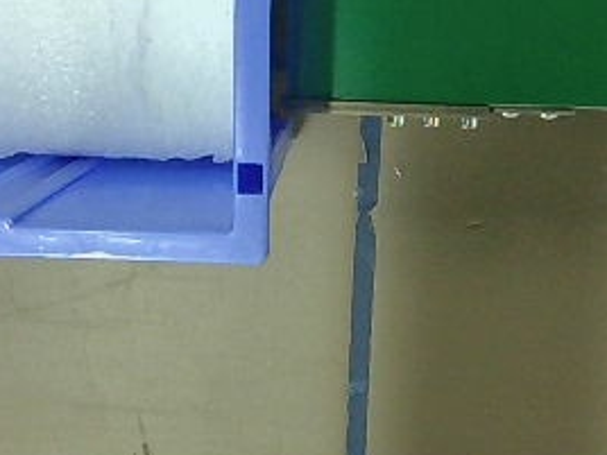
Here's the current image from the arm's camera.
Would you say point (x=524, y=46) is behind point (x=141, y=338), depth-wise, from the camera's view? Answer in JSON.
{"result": false}
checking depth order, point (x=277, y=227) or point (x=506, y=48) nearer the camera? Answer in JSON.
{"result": "point (x=506, y=48)"}
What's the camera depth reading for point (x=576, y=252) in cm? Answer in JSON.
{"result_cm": 49.0}
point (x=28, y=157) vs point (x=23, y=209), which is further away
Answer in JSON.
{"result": "point (x=28, y=157)"}
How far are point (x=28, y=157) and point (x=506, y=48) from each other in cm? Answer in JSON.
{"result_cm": 20.8}
